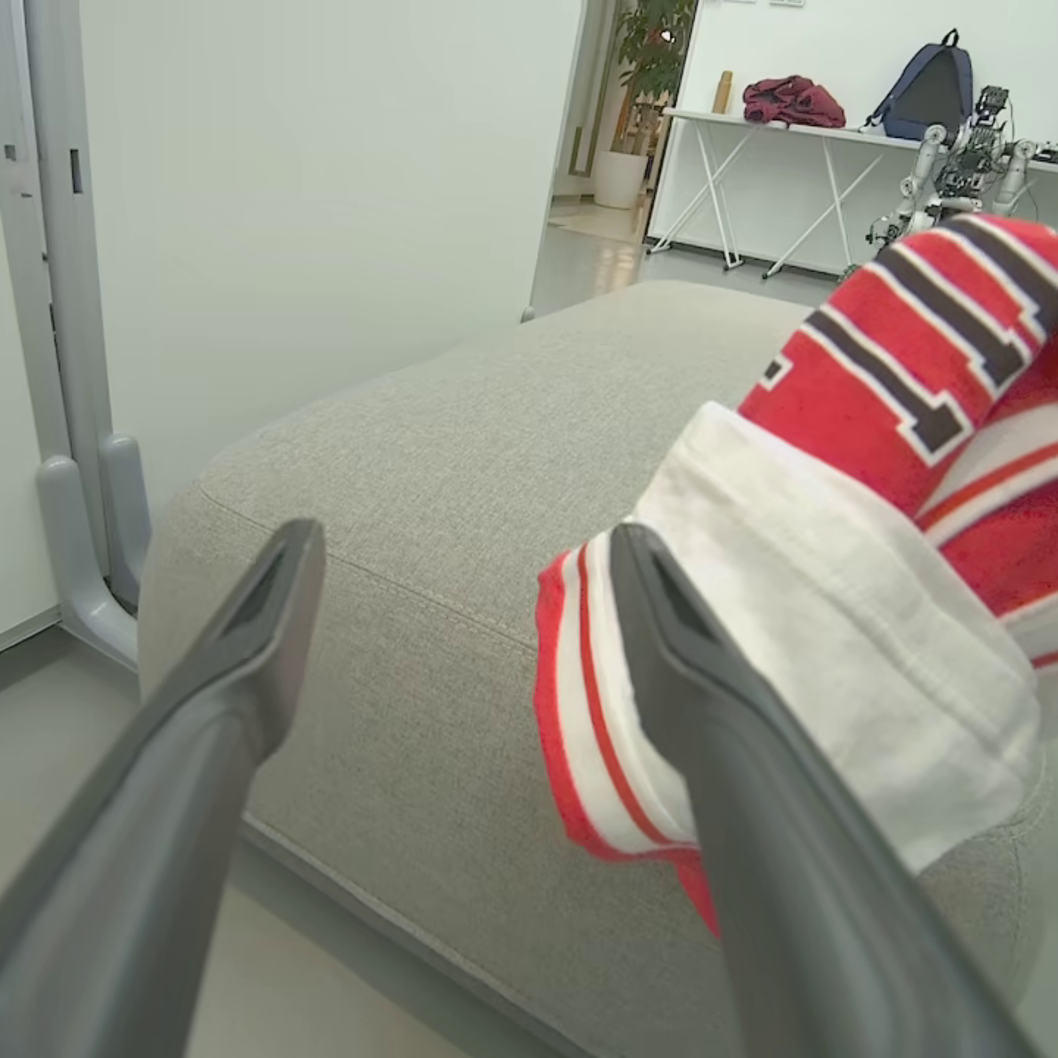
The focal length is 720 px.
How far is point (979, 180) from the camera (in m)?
2.689
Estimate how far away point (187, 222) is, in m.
0.698
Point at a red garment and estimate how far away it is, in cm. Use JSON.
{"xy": [792, 100], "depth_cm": 334.3}
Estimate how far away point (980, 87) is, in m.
3.047
